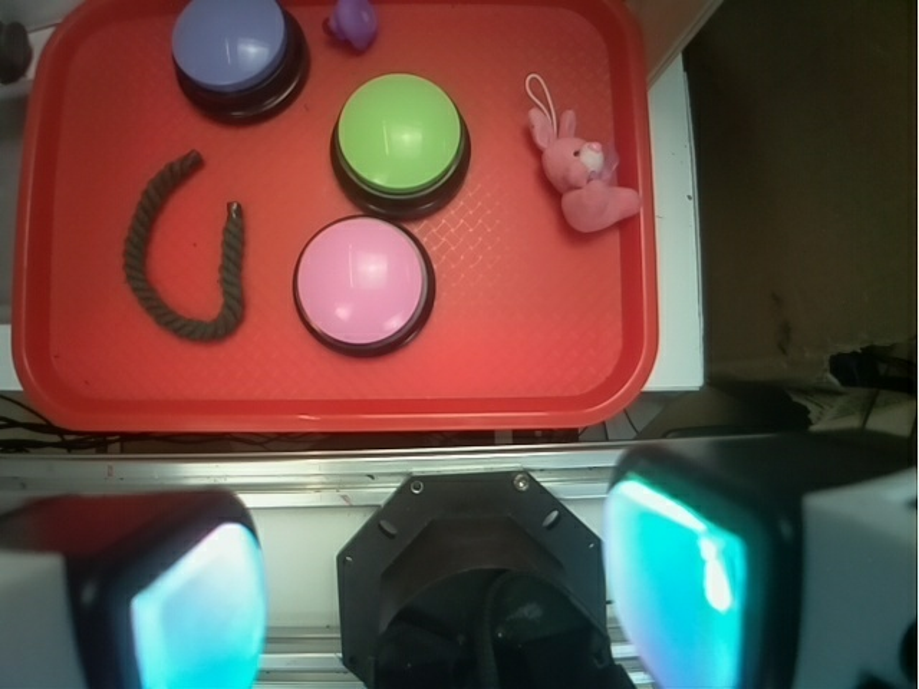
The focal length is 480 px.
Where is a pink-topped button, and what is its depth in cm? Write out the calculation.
Location: (361, 277)
Edge pixels: (295, 286), (432, 286)
Size in pixels = 432 − 295 = 137 px
Real size ≈ 7.9 cm
Distance from the camera = focal length × real size ÷ size in pixels = 480 × 7.9 ÷ 137 = 27.7 cm
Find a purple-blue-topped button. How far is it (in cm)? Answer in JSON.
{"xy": [236, 48], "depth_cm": 26.5}
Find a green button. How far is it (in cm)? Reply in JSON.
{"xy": [404, 132], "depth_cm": 26.7}
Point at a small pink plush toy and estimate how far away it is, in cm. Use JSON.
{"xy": [582, 175], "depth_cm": 27.6}
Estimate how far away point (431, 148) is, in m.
0.268
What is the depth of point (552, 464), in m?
0.276
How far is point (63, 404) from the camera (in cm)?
28.0
